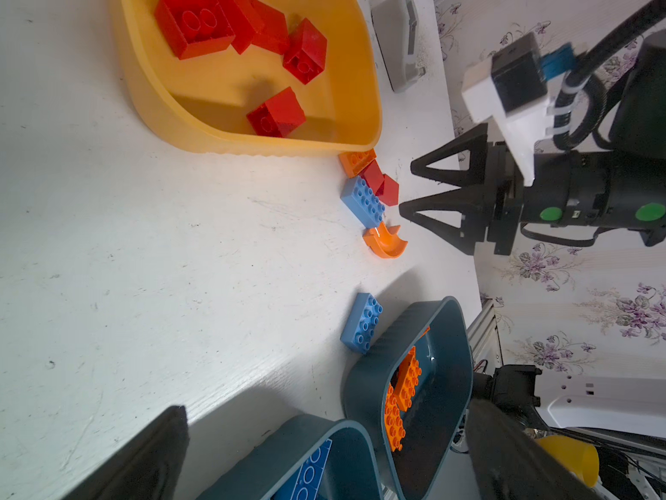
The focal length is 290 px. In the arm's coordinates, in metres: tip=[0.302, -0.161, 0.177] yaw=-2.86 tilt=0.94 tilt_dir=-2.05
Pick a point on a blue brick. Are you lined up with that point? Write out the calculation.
Blue brick: pixel (360, 199)
Where the gripper would land if lowered straight down: (171, 356)
Gap right in the picture ≈ 0.199 m
Gap up in the picture ≈ 0.157 m
Picture right, in the arm's axes = (cos(yaw), sin(yaw)) = (cos(-2.86), sin(-2.86)) = (-0.961, -0.278)
Picture up, in the arm's axes = (-sin(yaw), cos(yaw)) = (0.278, -0.961)
Move = gap right * picture right + gap up * picture up = 0.199 * (-0.961, -0.278) + 0.157 * (0.278, -0.961) = (-0.148, -0.206) m
Goal = tip + move = (0.302, -0.161) + (-0.148, -0.206) = (0.154, -0.367) m
Distance to move = sqrt((-0.148)^2 + (-0.206)^2) = 0.254 m
Lined up (within 0.02 m)? 0.254 >= 0.02, so no
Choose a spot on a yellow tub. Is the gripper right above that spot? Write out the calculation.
Yellow tub: pixel (194, 97)
Where the gripper would land if lowered straight down: (171, 356)
Gap right in the picture ≈ 0.000 m
Gap up in the picture ≈ 0.193 m
Picture right, in the arm's axes = (cos(yaw), sin(yaw)) = (cos(-2.86), sin(-2.86)) = (-0.961, -0.278)
Picture up, in the arm's axes = (-sin(yaw), cos(yaw)) = (0.278, -0.961)
Move = gap right * picture right + gap up * picture up = 0.000 * (-0.961, -0.278) + 0.193 * (0.278, -0.961) = (0.054, -0.185) m
Goal = tip + move = (0.302, -0.161) + (0.054, -0.185) = (0.356, -0.346) m
Distance to move = sqrt(0.054^2 + (-0.185)^2) = 0.193 m
Lined up (within 0.02 m)? 0.193 >= 0.02, so no
